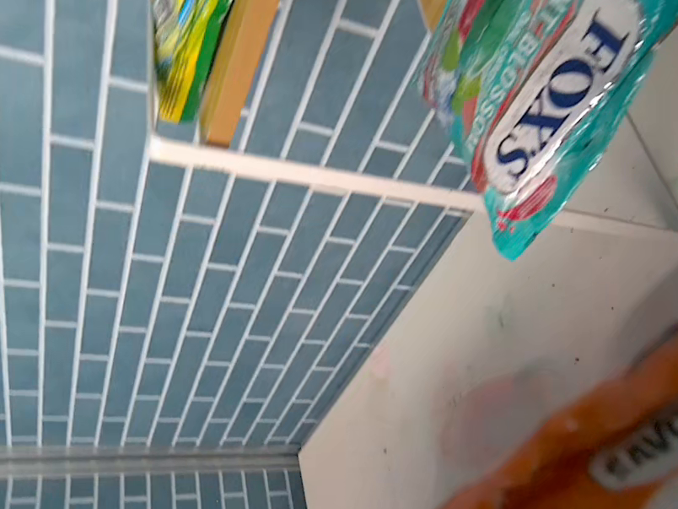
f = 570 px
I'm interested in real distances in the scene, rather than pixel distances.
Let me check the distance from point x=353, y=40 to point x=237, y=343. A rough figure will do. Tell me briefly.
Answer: Close to 41 centimeters.
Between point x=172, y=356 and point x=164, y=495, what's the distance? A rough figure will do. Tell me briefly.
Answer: That's roughly 28 centimeters.
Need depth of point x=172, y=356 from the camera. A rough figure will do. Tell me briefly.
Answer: Point x=172, y=356 sits about 75 centimeters away.
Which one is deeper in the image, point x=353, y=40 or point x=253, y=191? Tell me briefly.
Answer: Point x=253, y=191, it's more distant.
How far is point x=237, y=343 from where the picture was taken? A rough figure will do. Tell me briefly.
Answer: Roughly 76 centimeters from the viewpoint.
